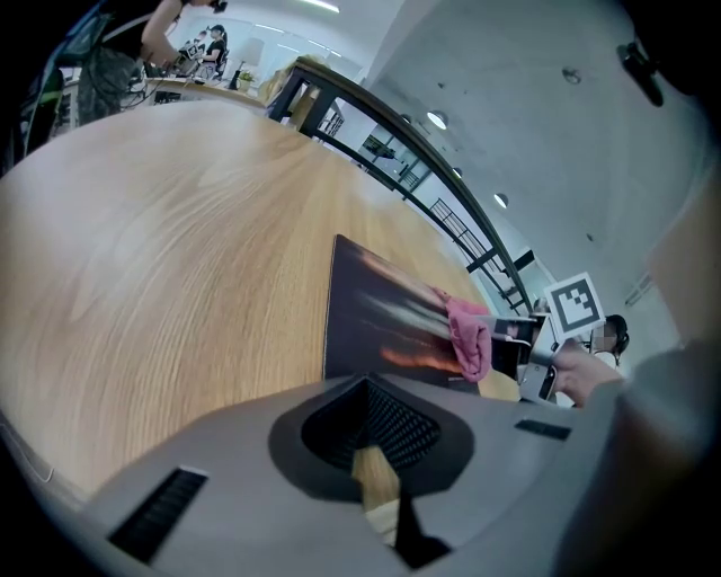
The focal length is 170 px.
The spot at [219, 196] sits 11.7 centimetres from the camera.
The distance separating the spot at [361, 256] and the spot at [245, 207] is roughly 13.3 centimetres.
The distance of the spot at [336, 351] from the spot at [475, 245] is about 688.4 centimetres.
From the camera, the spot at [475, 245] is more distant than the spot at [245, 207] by 519.8 centimetres.
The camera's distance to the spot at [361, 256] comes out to 20.1 centimetres.
